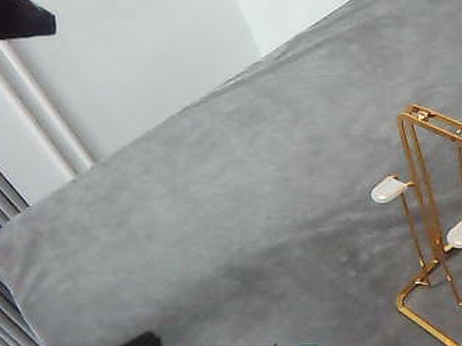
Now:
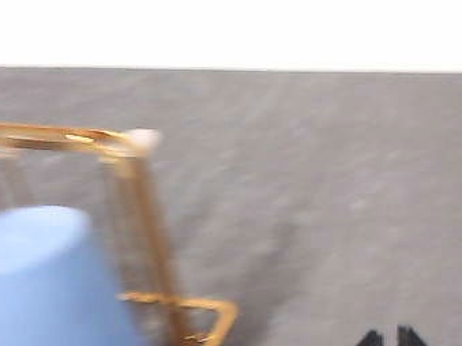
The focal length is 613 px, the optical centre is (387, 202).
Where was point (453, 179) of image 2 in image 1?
out of view
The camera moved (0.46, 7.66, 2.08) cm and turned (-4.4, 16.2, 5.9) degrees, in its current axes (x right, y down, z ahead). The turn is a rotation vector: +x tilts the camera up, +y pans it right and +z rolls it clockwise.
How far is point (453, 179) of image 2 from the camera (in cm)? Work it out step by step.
Match in image 1: out of view, so can't triangulate
Depth by eye ~ 48.7 cm
